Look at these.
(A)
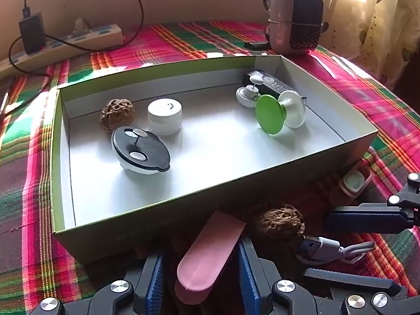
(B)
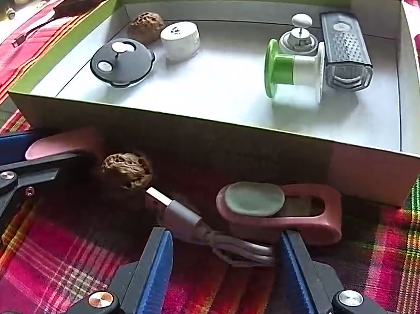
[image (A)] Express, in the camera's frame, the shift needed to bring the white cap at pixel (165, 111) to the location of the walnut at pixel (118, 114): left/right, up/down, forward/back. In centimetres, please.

3.6 cm left, then 0.3 cm down, then 0.6 cm back

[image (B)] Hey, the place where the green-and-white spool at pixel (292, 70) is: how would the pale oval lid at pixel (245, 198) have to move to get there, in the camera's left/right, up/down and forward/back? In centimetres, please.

2.8 cm right, then 6.2 cm up, then 4.2 cm forward

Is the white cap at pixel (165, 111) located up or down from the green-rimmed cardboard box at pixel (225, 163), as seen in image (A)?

up

